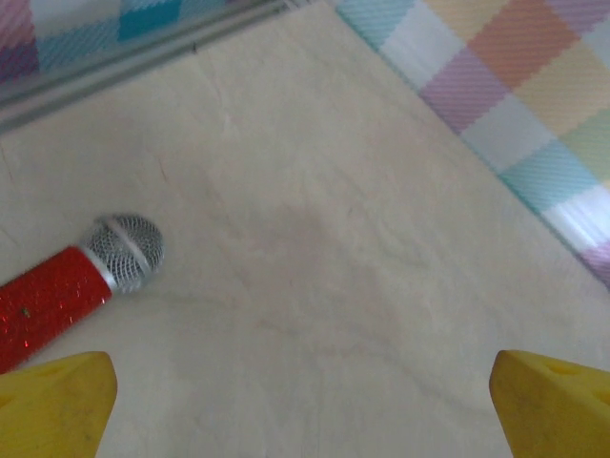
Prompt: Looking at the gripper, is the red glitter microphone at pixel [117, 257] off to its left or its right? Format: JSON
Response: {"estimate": "left"}

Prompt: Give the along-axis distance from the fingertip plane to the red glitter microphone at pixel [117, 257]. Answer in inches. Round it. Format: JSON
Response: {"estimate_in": 5}

